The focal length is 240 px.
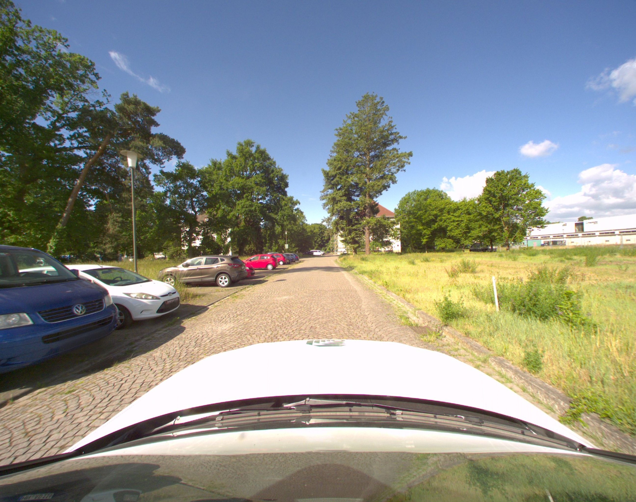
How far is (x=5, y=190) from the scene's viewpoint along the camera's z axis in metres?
22.3

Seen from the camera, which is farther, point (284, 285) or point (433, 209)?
point (433, 209)

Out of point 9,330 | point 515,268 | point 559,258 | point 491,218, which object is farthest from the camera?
point 491,218

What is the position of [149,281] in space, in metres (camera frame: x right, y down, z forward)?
(-4.75, 0.87, 6.54)

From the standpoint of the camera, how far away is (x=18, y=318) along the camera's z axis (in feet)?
10.2

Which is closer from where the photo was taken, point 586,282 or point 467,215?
point 586,282

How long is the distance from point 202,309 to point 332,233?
40.8m

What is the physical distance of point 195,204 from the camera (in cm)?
4202

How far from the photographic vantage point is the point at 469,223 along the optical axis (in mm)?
37776

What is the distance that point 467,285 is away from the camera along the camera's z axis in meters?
7.78

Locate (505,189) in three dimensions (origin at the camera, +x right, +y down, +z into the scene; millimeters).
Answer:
(23414, -7574, 30431)

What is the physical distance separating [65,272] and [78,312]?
144 cm

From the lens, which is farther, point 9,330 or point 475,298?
point 475,298

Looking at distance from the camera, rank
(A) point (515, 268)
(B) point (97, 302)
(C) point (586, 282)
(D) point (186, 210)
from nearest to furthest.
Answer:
(B) point (97, 302) < (C) point (586, 282) < (A) point (515, 268) < (D) point (186, 210)

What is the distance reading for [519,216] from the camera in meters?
33.1

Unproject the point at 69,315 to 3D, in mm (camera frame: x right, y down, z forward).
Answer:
(-3761, 965, 3535)

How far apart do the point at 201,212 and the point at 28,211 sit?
80.6ft

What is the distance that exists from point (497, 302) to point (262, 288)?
27.5 ft

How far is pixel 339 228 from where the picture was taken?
4376 cm

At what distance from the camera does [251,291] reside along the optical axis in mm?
10196

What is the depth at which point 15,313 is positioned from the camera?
123 inches

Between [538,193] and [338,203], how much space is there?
27135mm

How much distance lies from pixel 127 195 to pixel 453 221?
48.1 m
